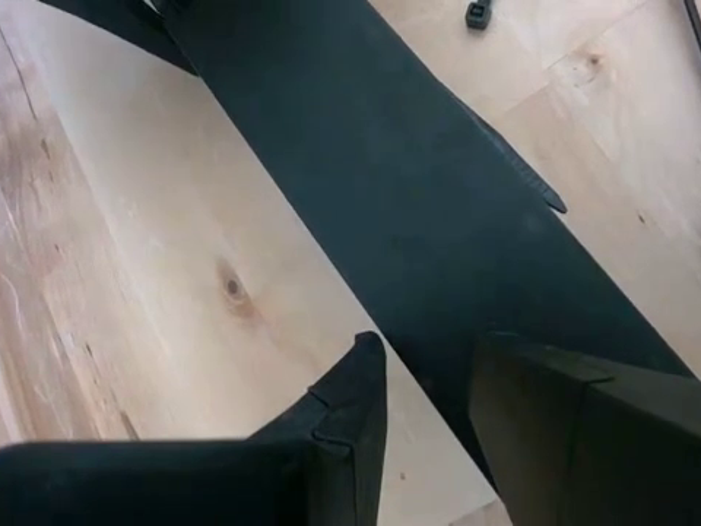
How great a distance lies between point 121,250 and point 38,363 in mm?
64

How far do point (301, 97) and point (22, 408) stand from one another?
18.9 cm

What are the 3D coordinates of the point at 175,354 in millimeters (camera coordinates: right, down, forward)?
(-70, 37, 194)

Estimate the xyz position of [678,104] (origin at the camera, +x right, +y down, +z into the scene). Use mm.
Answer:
(104, -50, 144)

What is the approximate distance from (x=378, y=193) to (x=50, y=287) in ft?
0.557

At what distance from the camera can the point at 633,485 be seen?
1.95 inches

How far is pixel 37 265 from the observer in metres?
0.222

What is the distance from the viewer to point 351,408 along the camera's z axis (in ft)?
0.215

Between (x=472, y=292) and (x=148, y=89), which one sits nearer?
(x=472, y=292)

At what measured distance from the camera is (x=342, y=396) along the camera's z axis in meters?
0.070

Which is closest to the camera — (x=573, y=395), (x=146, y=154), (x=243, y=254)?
(x=573, y=395)

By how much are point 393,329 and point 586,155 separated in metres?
0.088

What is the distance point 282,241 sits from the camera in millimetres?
184

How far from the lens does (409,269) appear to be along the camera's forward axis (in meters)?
0.126

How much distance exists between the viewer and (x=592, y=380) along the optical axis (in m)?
0.059

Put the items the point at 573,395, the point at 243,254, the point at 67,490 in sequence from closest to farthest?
1. the point at 67,490
2. the point at 573,395
3. the point at 243,254

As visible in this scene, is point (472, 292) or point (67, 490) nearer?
point (67, 490)

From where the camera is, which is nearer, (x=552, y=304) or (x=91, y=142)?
(x=552, y=304)

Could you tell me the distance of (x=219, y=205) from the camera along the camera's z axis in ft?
0.637

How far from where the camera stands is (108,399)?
0.202 meters

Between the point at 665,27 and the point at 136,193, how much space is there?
0.208 metres

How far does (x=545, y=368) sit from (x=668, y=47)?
137mm

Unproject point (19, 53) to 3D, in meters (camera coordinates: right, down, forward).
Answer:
(-0.160, -0.102, 0.240)
